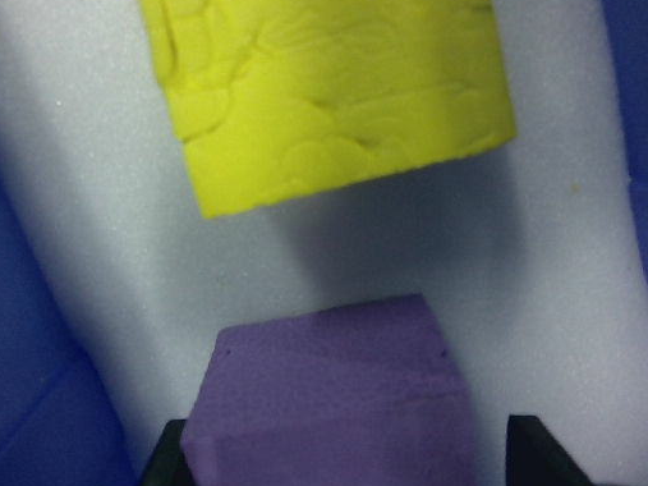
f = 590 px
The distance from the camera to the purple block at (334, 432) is 12.9 centimeters.
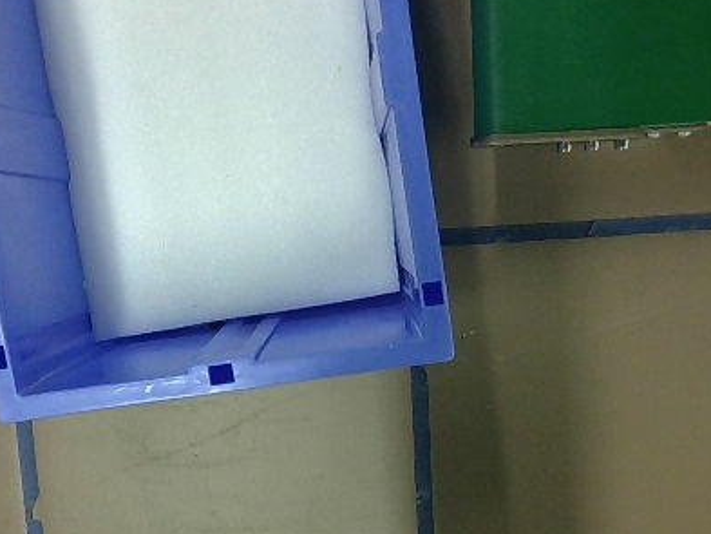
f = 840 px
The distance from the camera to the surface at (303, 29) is 45.4 centimeters.
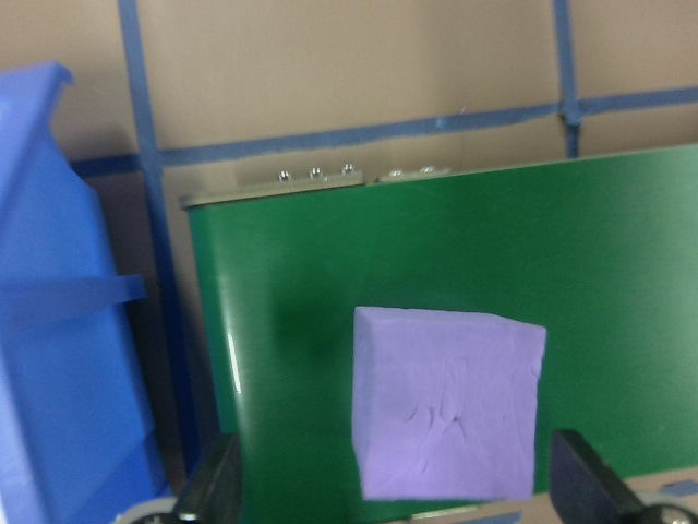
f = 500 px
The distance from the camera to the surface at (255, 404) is 22.2 centimeters.
